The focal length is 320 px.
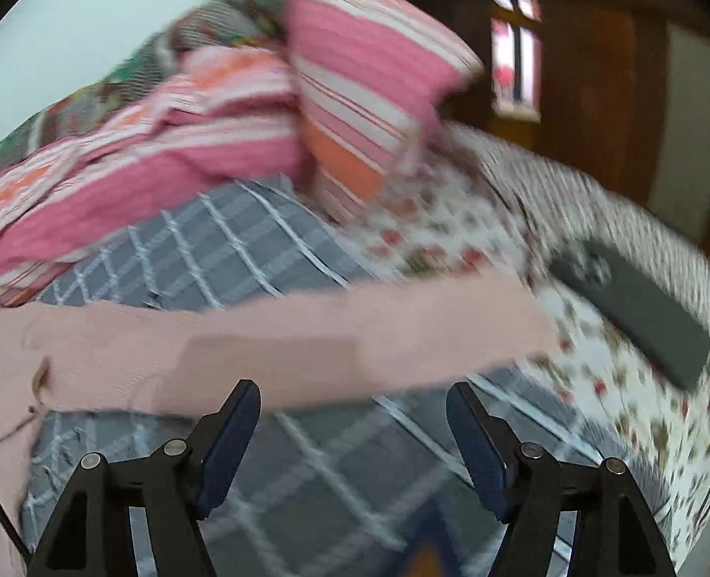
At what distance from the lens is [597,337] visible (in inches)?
5.57

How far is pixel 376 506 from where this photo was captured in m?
0.100

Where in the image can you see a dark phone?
(638, 314)

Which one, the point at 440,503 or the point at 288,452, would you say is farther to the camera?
the point at 288,452

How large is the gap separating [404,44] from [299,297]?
0.753 ft

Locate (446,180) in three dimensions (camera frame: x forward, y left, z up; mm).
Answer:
(319, -99, 118)

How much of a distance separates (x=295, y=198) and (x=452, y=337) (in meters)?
0.210

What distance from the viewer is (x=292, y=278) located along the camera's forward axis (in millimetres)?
235

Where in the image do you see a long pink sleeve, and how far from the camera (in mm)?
[296,344], 175 mm

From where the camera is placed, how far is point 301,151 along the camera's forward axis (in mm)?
356

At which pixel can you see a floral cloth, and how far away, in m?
(475,242), 0.234 m

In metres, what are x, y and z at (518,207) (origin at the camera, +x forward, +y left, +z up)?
(0.250, -0.146, 0.074)

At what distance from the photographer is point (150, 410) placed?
148 millimetres

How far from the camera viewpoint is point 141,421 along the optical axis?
143 millimetres

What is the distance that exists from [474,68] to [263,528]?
350mm

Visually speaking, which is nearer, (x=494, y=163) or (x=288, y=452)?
(x=288, y=452)

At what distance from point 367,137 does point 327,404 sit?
0.664ft

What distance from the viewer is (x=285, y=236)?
256mm

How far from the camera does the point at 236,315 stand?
0.202 meters

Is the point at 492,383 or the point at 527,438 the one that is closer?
the point at 527,438
